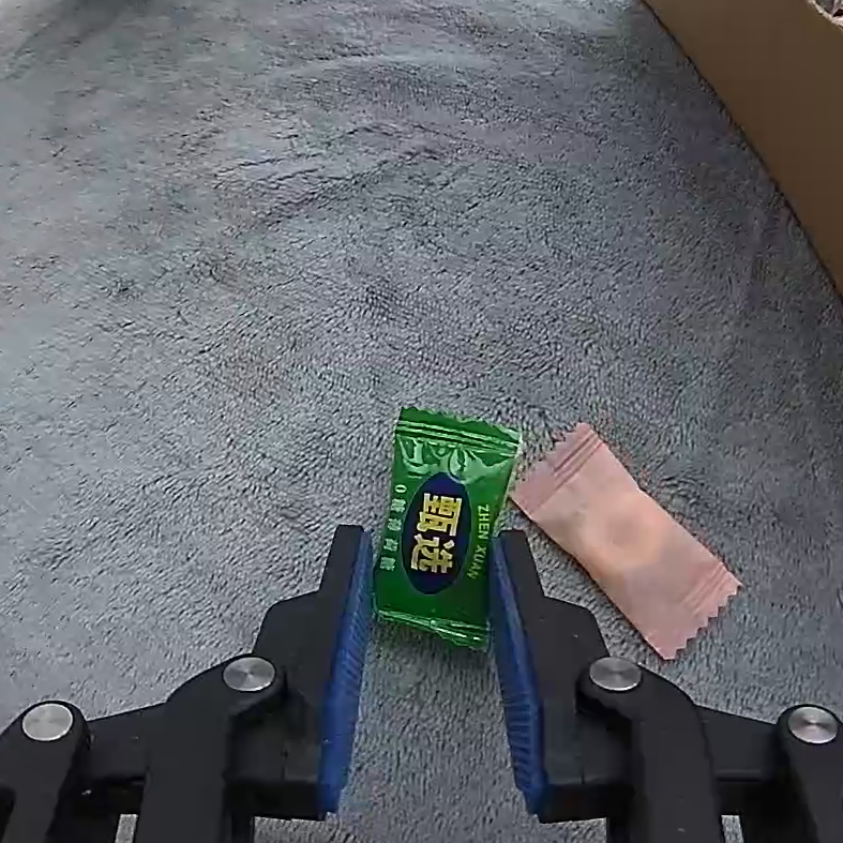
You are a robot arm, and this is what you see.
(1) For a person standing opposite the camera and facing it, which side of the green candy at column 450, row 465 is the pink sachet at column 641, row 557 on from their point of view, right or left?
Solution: left
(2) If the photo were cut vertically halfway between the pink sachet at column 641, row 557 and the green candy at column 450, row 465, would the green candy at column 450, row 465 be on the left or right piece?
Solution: left
